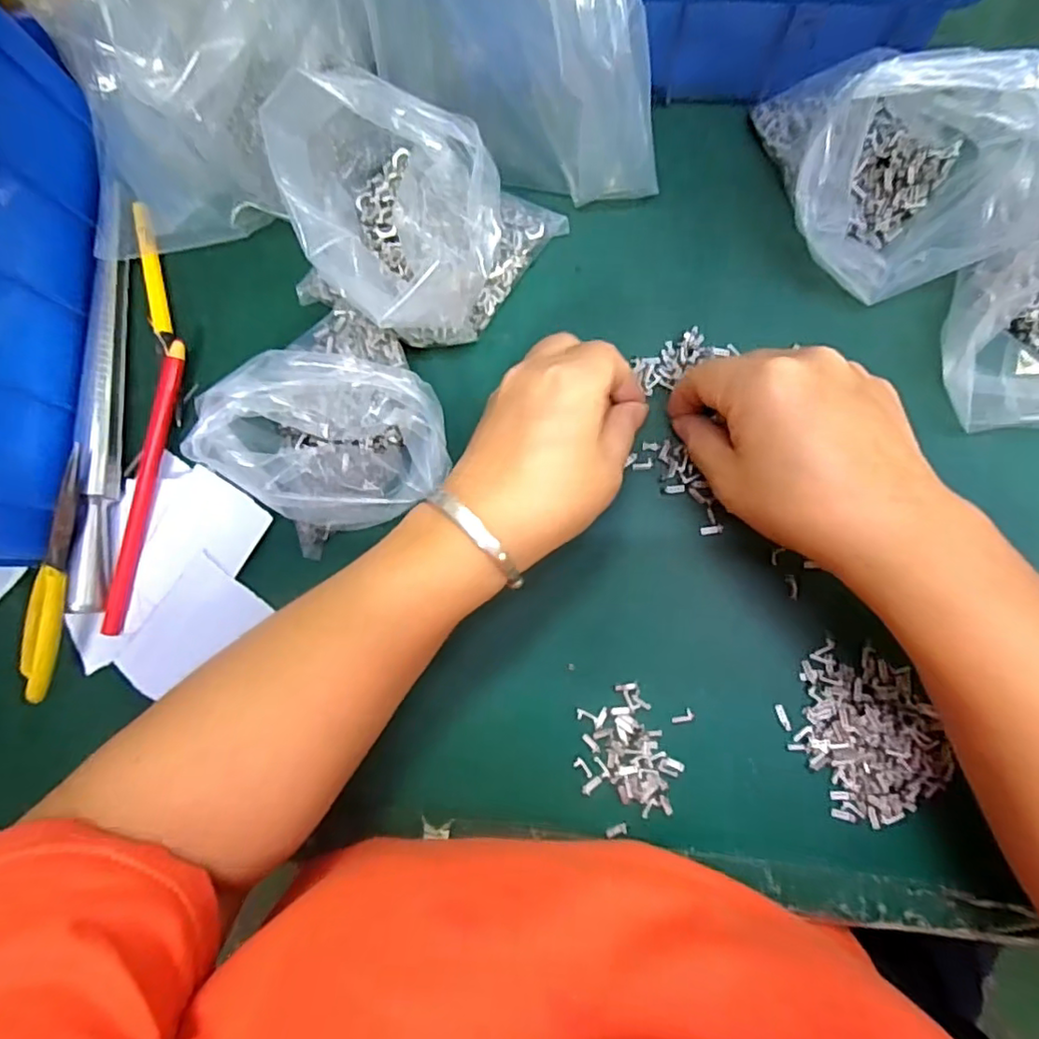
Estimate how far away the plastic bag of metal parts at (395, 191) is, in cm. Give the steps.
Edges: (271, 94), (508, 295)
Real size across the line of sight ≈ 14.6 cm
Apparent size = √((508 − 271)² + (295 − 94)²) = 311 px
Focal length ≈ 610 px
Distance = focal length × real size ÷ apparent size = 610 × 14.6 ÷ 311 = 28.6 cm
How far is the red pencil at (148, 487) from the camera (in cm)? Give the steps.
Edges: (179, 339), (111, 636)
Real size across the line of sight ≈ 16.0 cm
Apparent size = √((179 − 111)² + (636 − 339)²) = 305 px
Distance = focal length × real size ÷ apparent size = 610 × 16.0 ÷ 305 = 32.0 cm
